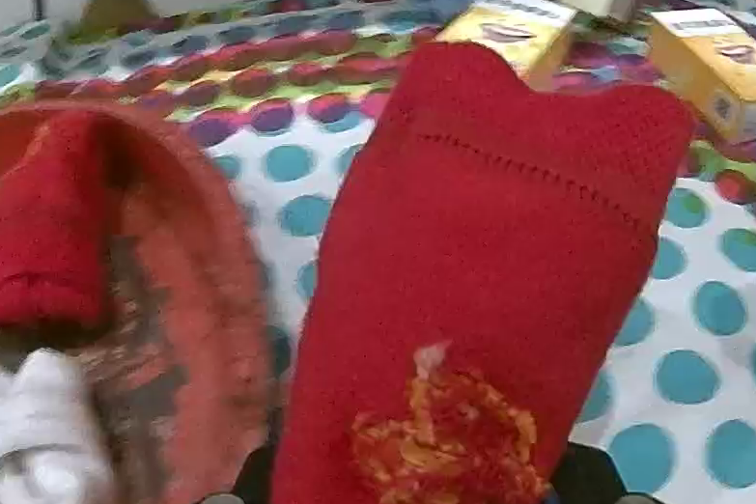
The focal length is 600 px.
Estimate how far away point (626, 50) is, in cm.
32.9
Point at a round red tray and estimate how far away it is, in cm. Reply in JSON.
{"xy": [182, 365], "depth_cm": 19.9}
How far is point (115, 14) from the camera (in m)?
0.37
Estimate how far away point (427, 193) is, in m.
0.09
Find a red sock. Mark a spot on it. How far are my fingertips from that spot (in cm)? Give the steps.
Where the fingertips would meet: pixel (426, 390), depth: about 13.1 cm
Red sock: pixel (487, 247), depth: about 8.1 cm
Forward = object depth - fingertip depth = 8.1 - 13.1 = -5.0 cm
Right of the fingertips: about 0.8 cm
Down from the fingertips: about -3.3 cm
Distance = sqrt(forward^2 + right^2 + down^2) = sqrt((-5.0)^2 + 0.8^2 + (-3.3)^2) = 6.0 cm
